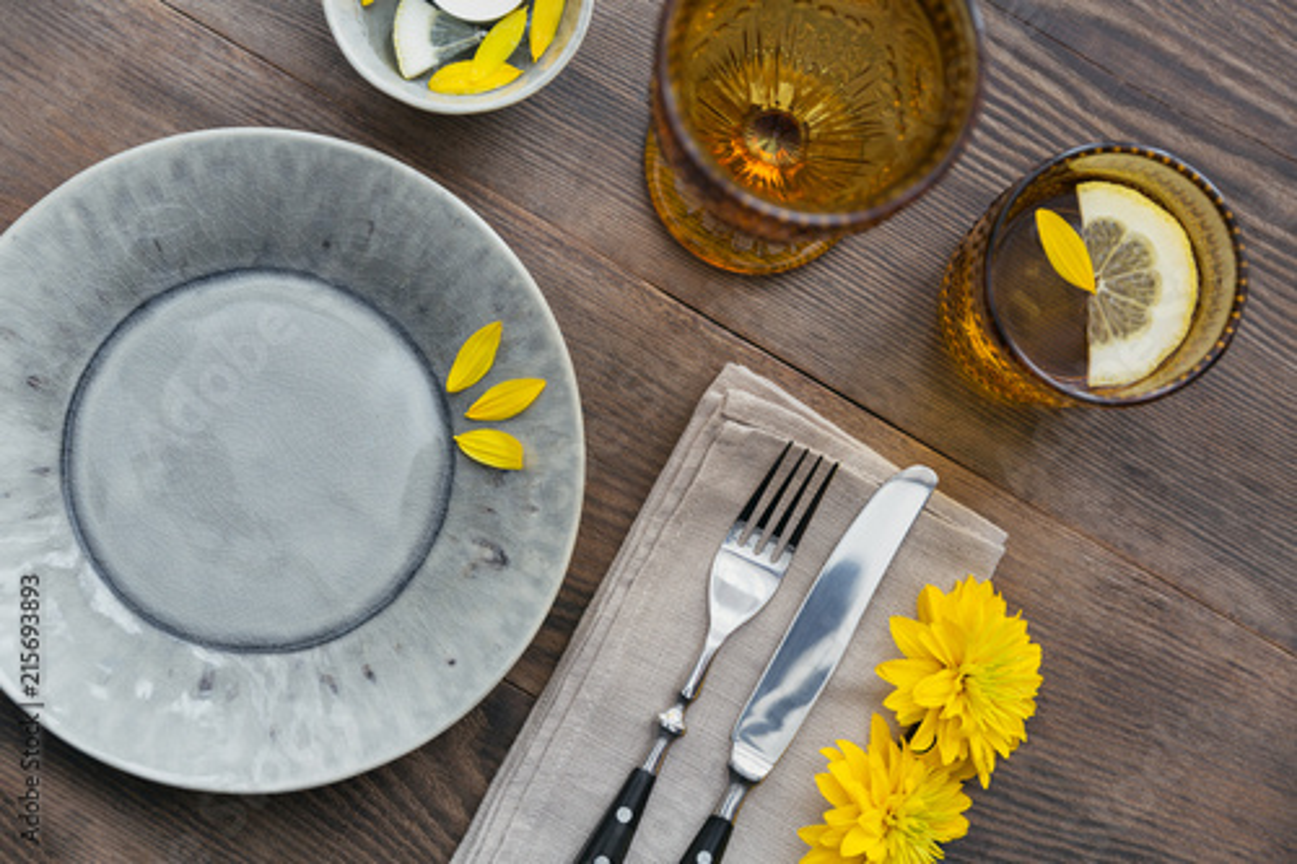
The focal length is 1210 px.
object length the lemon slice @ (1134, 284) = 0.071 m.
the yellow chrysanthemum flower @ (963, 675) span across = 0.072 m.
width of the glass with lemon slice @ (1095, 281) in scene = 0.095 m.
